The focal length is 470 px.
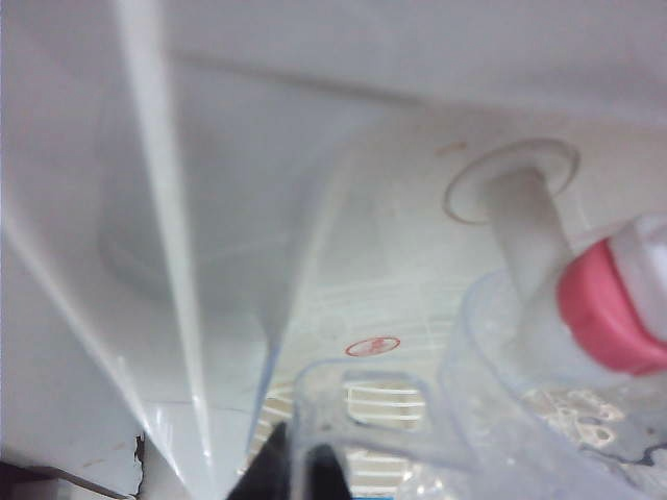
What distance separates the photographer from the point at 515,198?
11.3 cm

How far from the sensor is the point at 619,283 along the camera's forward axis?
79 millimetres

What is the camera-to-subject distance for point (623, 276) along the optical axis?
7.9 cm

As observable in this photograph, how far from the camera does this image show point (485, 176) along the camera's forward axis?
0.115 meters

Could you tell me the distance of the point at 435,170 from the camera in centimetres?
11.3

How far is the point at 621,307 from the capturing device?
0.078m

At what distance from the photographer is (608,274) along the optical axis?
8.0 cm

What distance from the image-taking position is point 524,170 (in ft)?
0.376

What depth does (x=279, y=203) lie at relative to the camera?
0.117 meters

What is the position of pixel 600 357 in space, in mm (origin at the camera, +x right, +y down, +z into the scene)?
(45, 18, 82)
